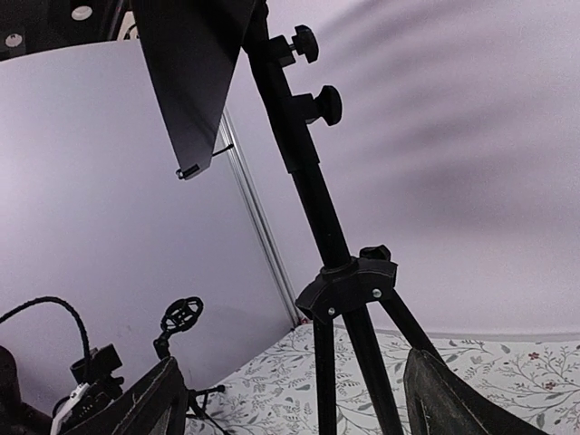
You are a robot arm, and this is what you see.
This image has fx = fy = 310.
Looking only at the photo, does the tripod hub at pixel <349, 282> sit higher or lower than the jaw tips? higher
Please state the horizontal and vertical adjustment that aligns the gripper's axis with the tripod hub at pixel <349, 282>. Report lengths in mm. right 35 mm; down 29 mm
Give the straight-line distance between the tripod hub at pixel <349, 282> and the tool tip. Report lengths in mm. approximately 100 mm
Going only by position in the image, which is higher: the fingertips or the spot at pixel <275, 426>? the fingertips
